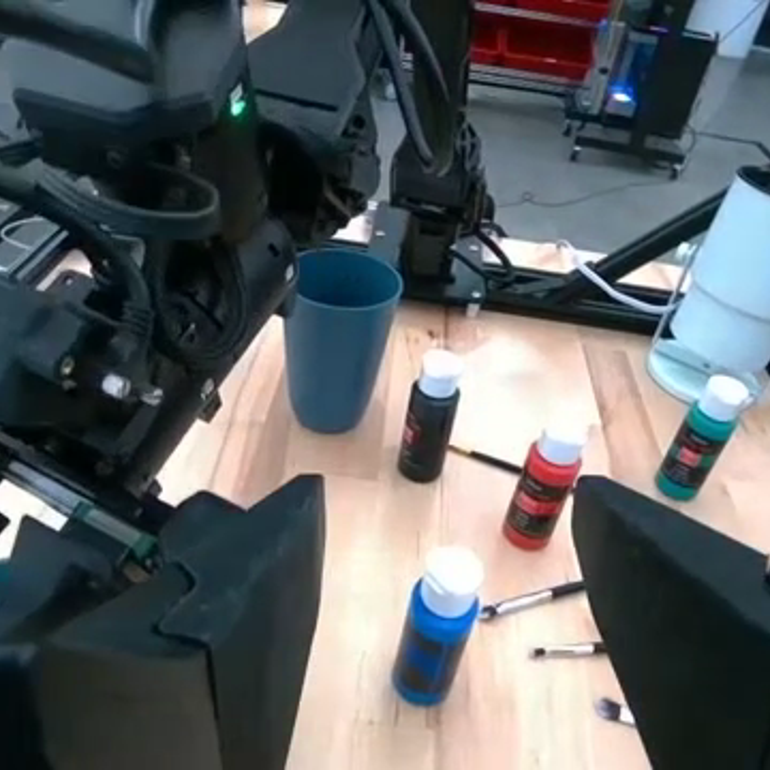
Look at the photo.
Prompt: The dark blue cup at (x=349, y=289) or the blue bottle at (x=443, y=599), which is larger in reality?
(A) the blue bottle (B) the dark blue cup
Response: (B)

Prompt: The dark blue cup is fixed in place. Closer to the camera or farther from it: which way does the blue bottle have to go to reach it?
(A) closer (B) farther
Response: (B)

Prompt: Direction in the image for moving the dark blue cup to the blue bottle? Pick up or down.
(A) down (B) up
Response: (A)

